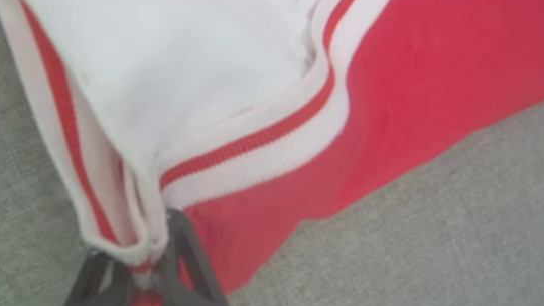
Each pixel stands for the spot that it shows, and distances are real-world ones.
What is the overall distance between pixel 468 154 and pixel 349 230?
52 millimetres

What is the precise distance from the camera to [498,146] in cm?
18.6

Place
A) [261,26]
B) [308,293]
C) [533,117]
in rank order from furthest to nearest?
[533,117] → [308,293] → [261,26]

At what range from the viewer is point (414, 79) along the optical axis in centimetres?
15.6

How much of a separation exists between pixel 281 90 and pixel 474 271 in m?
0.105

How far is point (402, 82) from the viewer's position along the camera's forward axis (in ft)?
0.506

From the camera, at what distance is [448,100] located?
16.4 centimetres

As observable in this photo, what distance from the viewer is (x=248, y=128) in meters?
0.122

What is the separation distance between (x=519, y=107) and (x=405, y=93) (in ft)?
0.171

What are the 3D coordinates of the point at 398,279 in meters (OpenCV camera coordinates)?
(0.040, 0.041, 0.168)

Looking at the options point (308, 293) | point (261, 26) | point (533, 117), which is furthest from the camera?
point (533, 117)

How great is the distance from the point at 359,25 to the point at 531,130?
87 mm

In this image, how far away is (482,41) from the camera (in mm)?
169

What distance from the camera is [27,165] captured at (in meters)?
0.112

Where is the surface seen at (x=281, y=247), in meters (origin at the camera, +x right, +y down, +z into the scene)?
(0.003, 0.027, 0.146)

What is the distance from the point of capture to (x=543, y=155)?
0.198 metres

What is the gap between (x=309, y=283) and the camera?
151 mm

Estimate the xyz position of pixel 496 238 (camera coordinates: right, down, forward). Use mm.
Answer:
(77, 30, 189)

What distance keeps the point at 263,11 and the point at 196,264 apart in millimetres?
74

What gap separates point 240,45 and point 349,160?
1.79 inches

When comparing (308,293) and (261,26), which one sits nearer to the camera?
(261,26)
